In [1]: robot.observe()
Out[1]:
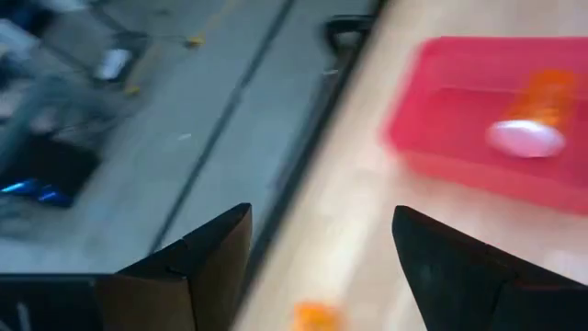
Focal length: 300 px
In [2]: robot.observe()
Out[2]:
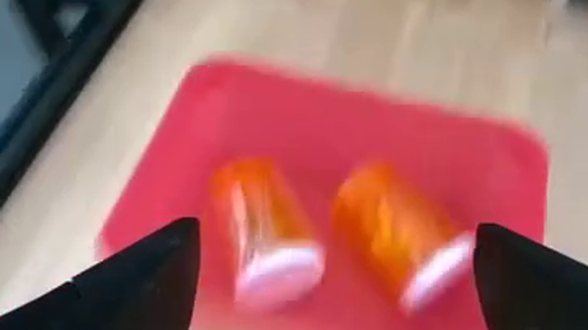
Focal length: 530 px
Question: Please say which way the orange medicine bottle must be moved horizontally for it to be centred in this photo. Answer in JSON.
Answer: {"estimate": "left"}

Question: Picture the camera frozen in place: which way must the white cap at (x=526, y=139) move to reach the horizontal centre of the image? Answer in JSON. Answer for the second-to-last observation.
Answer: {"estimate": "left"}

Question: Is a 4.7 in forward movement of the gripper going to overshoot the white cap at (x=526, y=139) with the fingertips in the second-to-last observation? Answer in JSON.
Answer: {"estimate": false}

